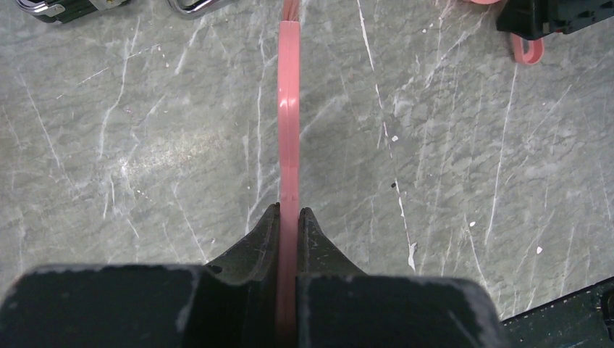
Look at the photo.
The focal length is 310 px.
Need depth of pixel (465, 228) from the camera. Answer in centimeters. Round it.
about 37 centimeters
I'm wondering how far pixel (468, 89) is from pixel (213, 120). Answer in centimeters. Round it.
about 28 centimeters
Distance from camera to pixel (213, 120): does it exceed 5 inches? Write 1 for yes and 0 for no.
1
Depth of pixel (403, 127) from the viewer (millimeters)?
about 342 millimeters
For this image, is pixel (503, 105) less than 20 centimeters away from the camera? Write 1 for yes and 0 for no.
0
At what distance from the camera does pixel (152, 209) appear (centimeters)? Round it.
about 30 centimeters
